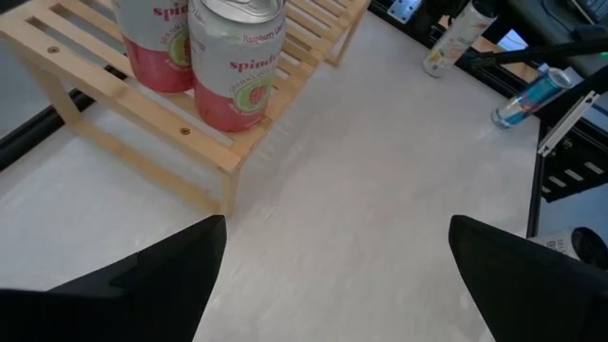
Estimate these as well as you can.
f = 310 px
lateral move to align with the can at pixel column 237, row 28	0.05 m left
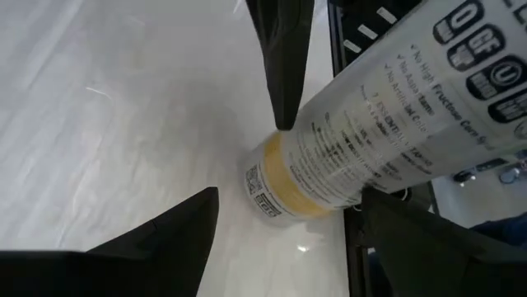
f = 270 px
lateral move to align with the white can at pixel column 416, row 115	0.04 m right
